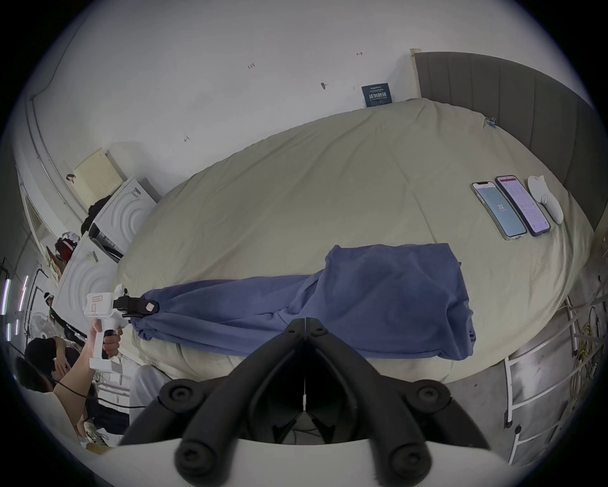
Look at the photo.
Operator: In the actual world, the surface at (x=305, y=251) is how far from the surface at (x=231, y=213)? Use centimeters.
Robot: Around 28.3 cm
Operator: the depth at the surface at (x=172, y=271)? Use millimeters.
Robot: Around 427 mm
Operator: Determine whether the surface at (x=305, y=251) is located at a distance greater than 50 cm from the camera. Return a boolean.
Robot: False
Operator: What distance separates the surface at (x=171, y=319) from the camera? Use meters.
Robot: Around 0.257 m
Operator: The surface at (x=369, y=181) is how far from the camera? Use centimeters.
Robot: Around 35.9 cm
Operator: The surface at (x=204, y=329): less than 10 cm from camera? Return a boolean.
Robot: False
